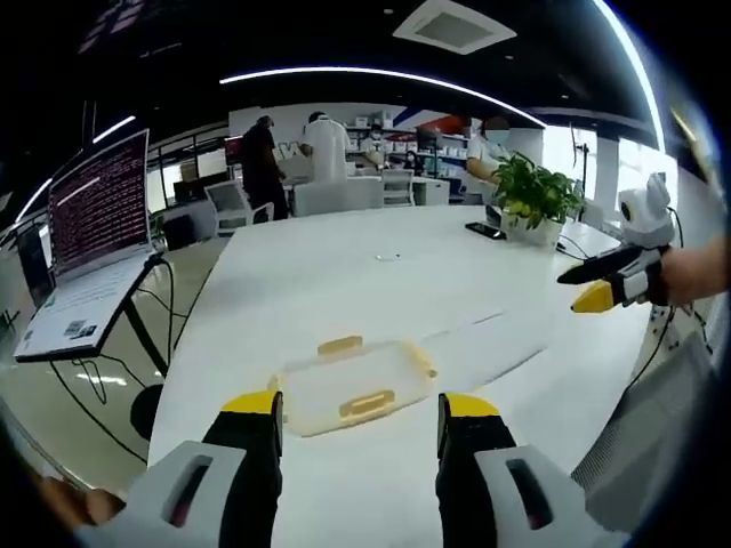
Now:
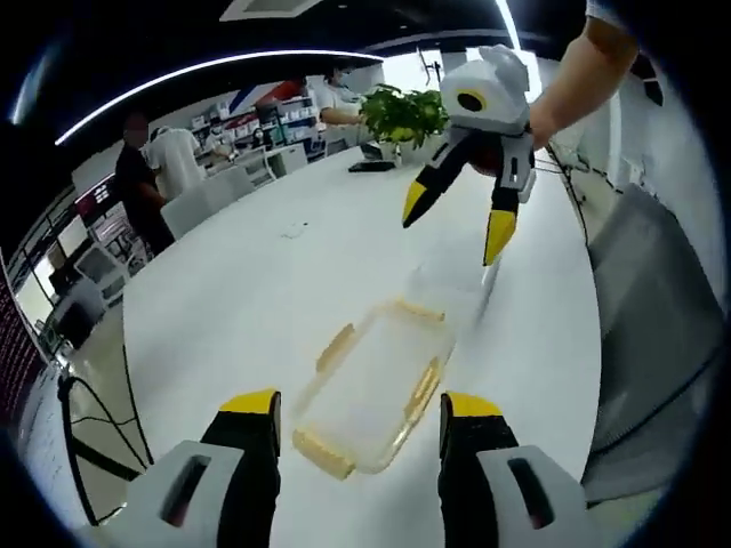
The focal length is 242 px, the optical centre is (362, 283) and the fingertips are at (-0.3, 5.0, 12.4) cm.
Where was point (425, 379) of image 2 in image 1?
[371, 399]
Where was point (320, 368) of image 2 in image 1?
[321, 352]
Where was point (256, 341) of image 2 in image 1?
[300, 316]
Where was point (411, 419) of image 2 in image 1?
[346, 421]
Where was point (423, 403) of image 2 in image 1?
[363, 417]
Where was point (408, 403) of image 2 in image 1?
[345, 405]
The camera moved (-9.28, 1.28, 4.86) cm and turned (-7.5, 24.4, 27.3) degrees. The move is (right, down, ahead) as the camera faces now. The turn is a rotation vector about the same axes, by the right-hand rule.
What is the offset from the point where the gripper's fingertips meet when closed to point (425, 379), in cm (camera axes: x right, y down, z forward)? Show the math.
Match in image 1: (371, 399)
Lens distortion: small
With the camera's turn undone = (371, 399) rotated by (7.5, -24.4, -27.3) degrees = (315, 373)
Parallax in x = 315 - 425 = -110 px
Pixels from centre = 315 - 362 = -47 px
Depth = (focal length · move right - pixels from centre · move ahead) / parallax = (242 · (-9.28) - (-47) · 4.86) / (-110) = (-2245.76 - (-228.42)) / (-110) = -2017.34 / (-110) = 18.3 cm
Right of the camera ≈ 5.2 cm
Down from the camera ≈ 8.0 cm
Offset = (right, down, depth) - fingertips = (5.2, 8.0, 18.3) - (-0.3, 5.0, 12.4) = (5.5, 3.0, 5.9) cm
Would the fingertips close on that exact spot? no
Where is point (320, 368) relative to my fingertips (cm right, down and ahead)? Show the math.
Match in image 1: (321, 352)
Lens distortion: small
With the camera's turn undone = (321, 352) rotated by (7.5, -24.4, -27.3) degrees = (243, 365)
Parallax in x = 243 - 320 = -77 px
Pixels from centre = 243 - 362 = -119 px
Depth = (focal length · move right - pixels from centre · move ahead) / parallax = (242 · (-9.28) - (-119) · 4.86) / (-77) = (-2245.76 - (-578.34)) / (-77) = -1667.42 / (-77) = 21.7 cm
Right of the camera ≈ -3.9 cm
Down from the camera ≈ 8.1 cm
Offset = (right, down, depth) - fingertips = (-3.9, 8.1, 21.7) - (-0.3, 5.0, 12.4) = (-3.6, 3.1, 9.3) cm
Would the fingertips close on that exact spot? no
